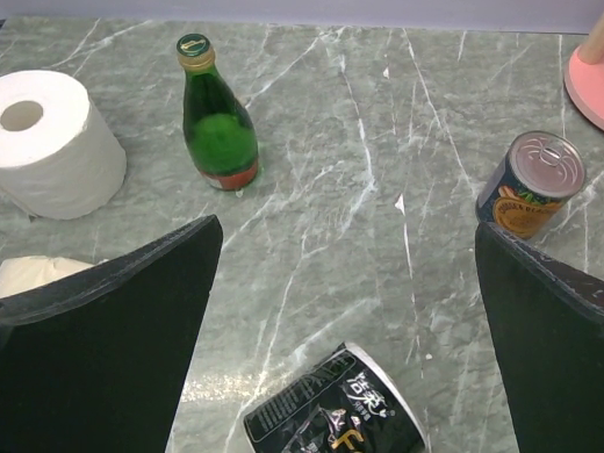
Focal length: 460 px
Prompt: From this photo, how wide is the green bottle? Give it in centimeters. Round it. Say it as you would aloud.
Response: five centimetres

Prompt: Tell me the distance between the tin can seen at x=540, y=173 and the green bottle seen at x=217, y=124. Give it in centimeters. Round it. Say it as you would aloud.
Response: thirty centimetres

